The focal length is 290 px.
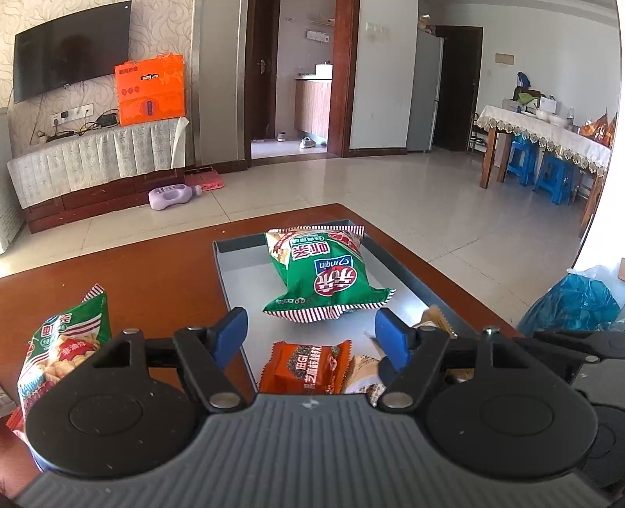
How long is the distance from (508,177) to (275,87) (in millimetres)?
3059

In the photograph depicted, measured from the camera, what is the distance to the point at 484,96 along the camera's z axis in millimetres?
3314

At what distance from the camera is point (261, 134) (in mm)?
3490

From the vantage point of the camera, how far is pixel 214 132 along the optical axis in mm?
1987

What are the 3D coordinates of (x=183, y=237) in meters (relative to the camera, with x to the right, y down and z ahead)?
(-0.188, -0.011, 0.396)

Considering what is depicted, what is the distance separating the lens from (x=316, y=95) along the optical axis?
301.3 centimetres

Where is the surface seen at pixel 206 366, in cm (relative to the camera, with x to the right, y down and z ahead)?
(-3.1, 3.6, 7.6)

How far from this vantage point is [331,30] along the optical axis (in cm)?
308.5

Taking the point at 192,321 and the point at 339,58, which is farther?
the point at 339,58

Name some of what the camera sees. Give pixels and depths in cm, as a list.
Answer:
- large bag (324, 278): 23.6 cm
- tray (406, 278): 28.0 cm

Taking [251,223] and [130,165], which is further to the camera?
[130,165]

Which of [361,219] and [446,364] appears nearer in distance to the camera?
[446,364]

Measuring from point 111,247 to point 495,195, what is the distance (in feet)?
9.333

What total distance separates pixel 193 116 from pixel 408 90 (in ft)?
7.218

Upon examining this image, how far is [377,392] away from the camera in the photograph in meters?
0.152

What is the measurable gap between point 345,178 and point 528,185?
2438 mm

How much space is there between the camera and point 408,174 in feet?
7.753

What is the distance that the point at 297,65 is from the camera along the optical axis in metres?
3.187
